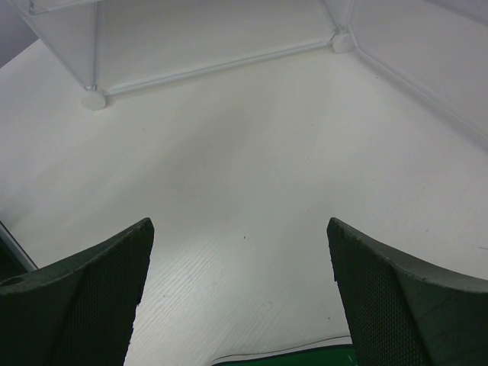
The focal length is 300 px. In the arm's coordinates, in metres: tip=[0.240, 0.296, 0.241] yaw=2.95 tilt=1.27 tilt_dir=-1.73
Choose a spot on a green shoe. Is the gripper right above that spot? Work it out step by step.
Green shoe: pixel (336, 351)
Going straight down, the gripper lands at: (259, 276)
Gap right in the picture ≈ 0.077 m
Gap up in the picture ≈ -0.078 m
Picture right, in the arm's axes = (cos(yaw), sin(yaw)) = (cos(2.95), sin(2.95)) = (-0.982, 0.190)
Picture up, in the arm's axes = (-sin(yaw), cos(yaw)) = (-0.190, -0.982)
Move = gap right × picture right + gap up × picture up = 0.077 × (-0.982, 0.190) + (-0.078) × (-0.190, -0.982) = (-0.061, 0.091) m
Goal = tip + move = (0.240, 0.296) + (-0.061, 0.091) = (0.179, 0.387) m
Distance to move = √((-0.061)² + 0.091²) = 0.110 m
Lined up (within 0.02 m)? 0.110 ≥ 0.02, so no
